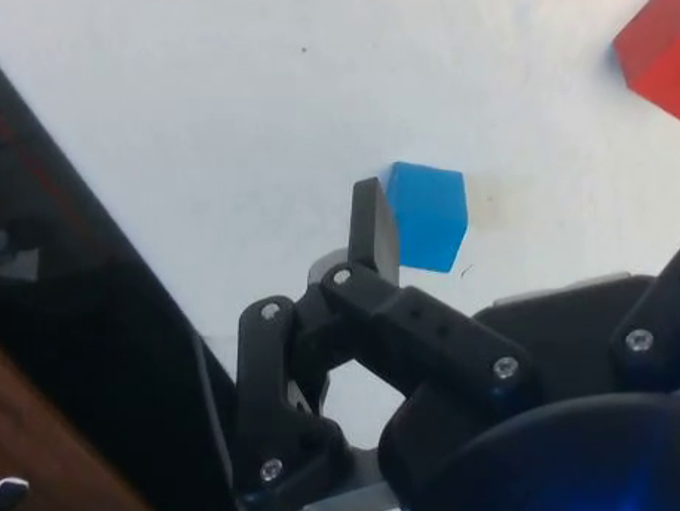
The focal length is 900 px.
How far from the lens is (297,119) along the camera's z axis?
58.5cm

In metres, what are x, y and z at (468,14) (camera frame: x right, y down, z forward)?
(0.075, -0.140, 0.527)

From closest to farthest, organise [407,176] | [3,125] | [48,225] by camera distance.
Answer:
[407,176]
[3,125]
[48,225]

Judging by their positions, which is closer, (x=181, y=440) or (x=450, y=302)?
(x=450, y=302)

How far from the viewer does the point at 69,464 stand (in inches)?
37.24

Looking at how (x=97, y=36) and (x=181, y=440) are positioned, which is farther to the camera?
(x=181, y=440)

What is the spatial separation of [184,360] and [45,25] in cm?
154.2

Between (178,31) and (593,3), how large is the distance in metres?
0.242

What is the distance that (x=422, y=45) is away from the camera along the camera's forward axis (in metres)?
0.543

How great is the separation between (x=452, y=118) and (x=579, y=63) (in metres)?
0.086

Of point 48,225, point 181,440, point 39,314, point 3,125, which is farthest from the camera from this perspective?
point 181,440

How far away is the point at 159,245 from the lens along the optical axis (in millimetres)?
671

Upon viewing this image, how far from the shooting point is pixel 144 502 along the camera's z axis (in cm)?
101.4

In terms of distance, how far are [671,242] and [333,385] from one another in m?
0.310

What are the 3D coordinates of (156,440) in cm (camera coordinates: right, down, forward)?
(-40.8, 41.3, 203.7)

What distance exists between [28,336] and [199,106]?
5.048 feet

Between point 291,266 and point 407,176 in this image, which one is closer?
point 407,176

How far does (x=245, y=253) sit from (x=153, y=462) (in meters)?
1.473

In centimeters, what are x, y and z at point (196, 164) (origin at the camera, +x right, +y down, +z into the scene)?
(-9.6, -6.1, 61.5)

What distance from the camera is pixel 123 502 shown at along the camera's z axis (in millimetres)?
999

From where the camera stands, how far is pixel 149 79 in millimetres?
568

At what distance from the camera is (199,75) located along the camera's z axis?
56.4 cm

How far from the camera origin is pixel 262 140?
59.8 cm
